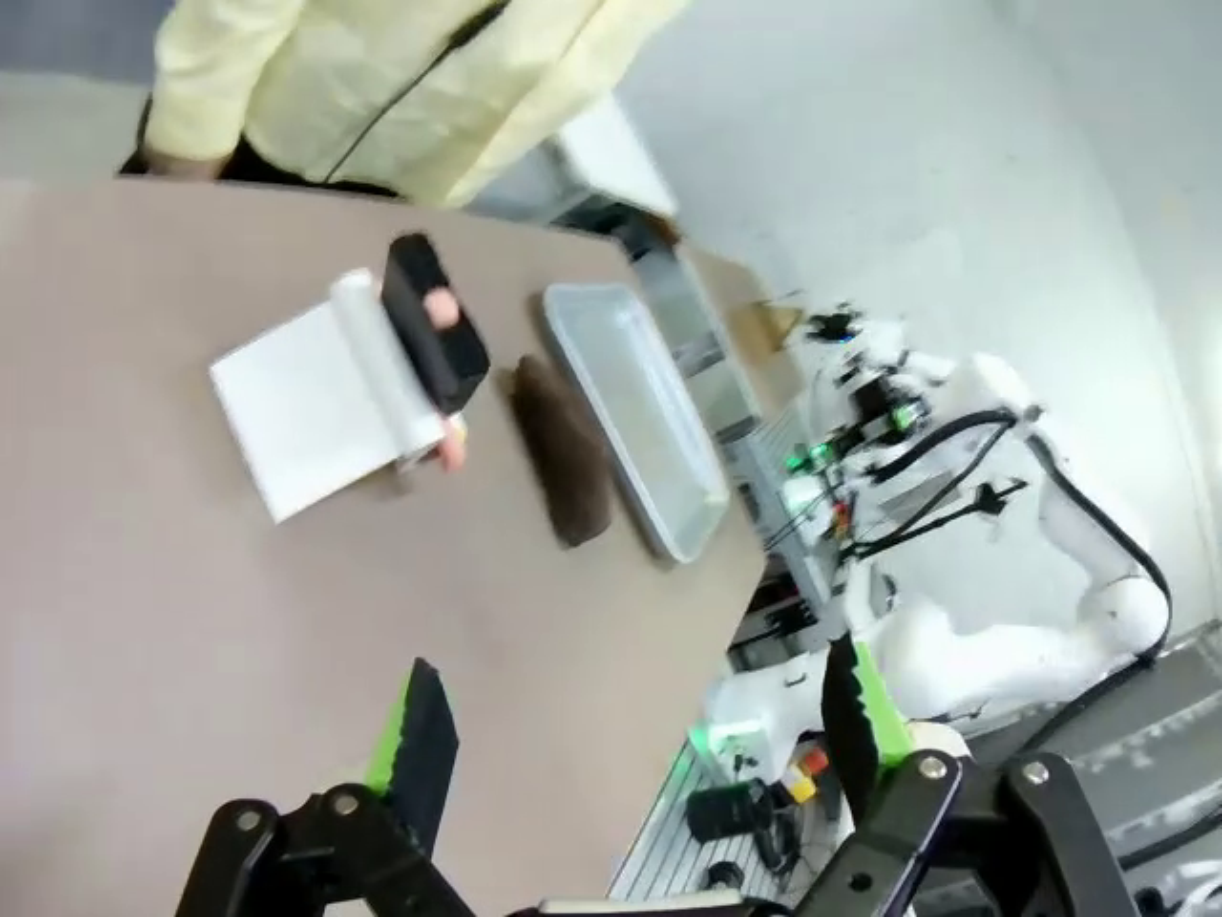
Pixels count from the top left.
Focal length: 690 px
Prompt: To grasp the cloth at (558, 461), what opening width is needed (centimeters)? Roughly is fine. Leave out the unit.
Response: 6

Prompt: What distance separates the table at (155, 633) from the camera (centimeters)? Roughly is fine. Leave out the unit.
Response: 27

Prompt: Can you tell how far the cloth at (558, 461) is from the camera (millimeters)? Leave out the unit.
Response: 623

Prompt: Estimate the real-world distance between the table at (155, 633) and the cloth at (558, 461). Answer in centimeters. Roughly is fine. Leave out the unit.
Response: 40

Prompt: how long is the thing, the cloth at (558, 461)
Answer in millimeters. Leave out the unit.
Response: 181

